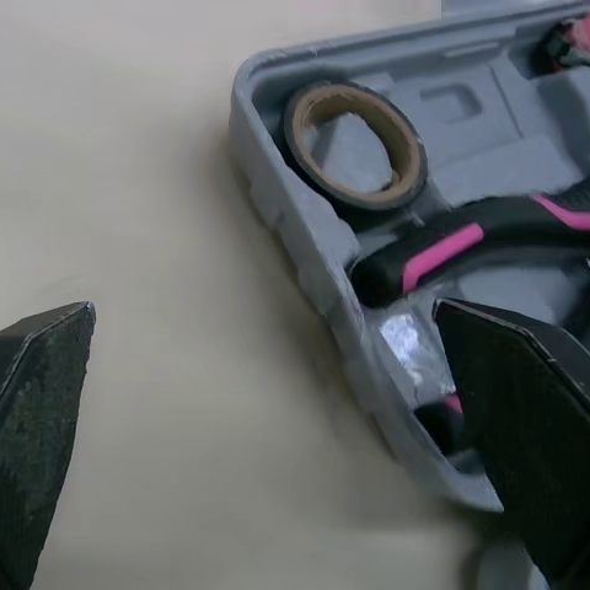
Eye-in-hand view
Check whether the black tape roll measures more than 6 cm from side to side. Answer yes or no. No.
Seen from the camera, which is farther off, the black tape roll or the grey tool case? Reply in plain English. The grey tool case is further.
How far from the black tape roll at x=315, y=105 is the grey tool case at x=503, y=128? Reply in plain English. I'd say 7.3 cm.
